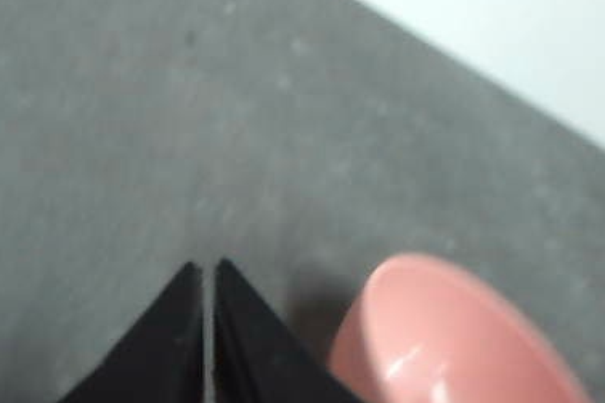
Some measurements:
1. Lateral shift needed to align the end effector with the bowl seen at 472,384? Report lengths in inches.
For the bowl seen at 472,384: 4.6 inches to the right.
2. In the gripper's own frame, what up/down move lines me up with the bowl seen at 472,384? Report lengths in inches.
For the arm to point straight at the bowl seen at 472,384, its up/down shift in the tool frame is 6.3 inches down.
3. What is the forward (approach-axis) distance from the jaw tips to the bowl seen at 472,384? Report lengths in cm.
15.8 centimetres in the pointing direction.
